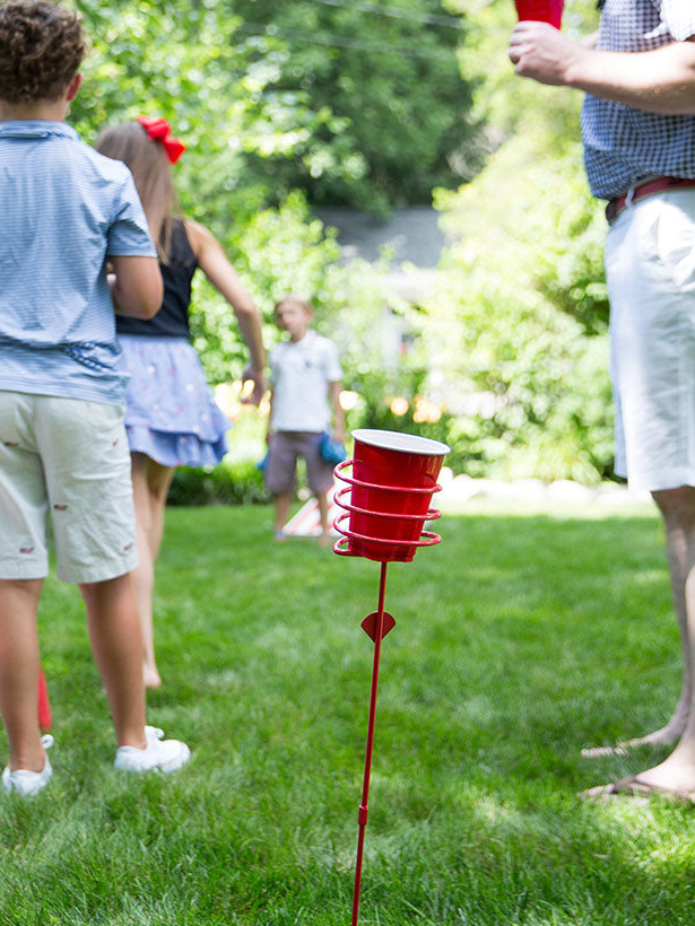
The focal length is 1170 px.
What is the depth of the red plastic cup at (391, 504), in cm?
147.1
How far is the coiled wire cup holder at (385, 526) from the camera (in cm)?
147.8
